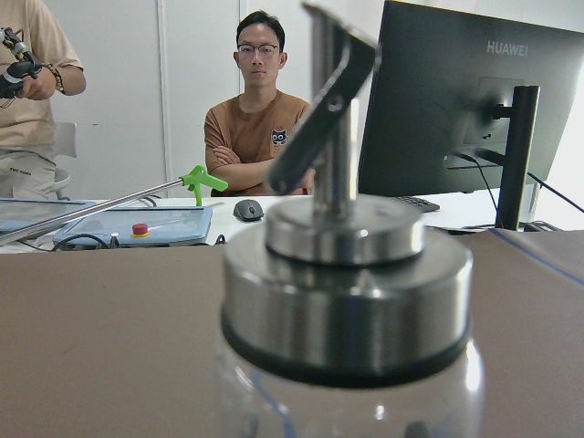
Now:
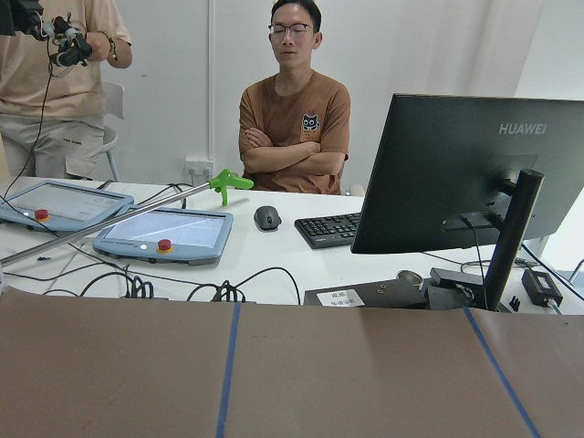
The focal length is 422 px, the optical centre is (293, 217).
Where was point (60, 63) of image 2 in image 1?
[9, 75]
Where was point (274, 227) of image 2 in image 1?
[257, 218]
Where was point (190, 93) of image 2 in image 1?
[144, 139]
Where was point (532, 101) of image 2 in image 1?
[512, 21]
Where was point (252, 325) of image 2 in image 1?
hidden
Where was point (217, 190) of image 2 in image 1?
[191, 188]
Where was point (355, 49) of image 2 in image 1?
[306, 86]
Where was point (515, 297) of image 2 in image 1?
hidden
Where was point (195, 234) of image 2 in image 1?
[173, 223]
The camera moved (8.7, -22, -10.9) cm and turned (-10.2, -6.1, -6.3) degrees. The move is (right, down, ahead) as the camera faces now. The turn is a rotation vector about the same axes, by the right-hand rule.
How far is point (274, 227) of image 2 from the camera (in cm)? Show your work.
In image 1: (257, 218)
Lens distortion: small
With the camera's turn undone = (257, 218) rotated by (10.2, 6.1, 6.3) degrees = (306, 141)
Disparity in y = 141 − 227 = -86 px
Pixels from centre = 141 − 217 = -76 px
Depth = (focal length × move down − pixels from centre × move ahead) / disparity = (422 × (-22) − (-76) × (-10.9)) / (-86) = (-9284 − 828.4) / (-86) = -10112.4 / (-86) = 117.6 cm
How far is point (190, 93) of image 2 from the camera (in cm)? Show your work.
In image 1: (144, 139)
Lens distortion: small
With the camera's turn undone = (144, 139) rotated by (10.2, 6.1, 6.3) degrees = (200, 47)
Disparity in y = 47 − 93 = -46 px
Pixels from centre = 47 − 217 = -170 px
Depth = (focal length × move down − pixels from centre × move ahead) / disparity = (422 × (-22) − (-170) × (-10.9)) / (-46) = (-9284 − 1853) / (-46) = -11137 / (-46) = 242.1 cm
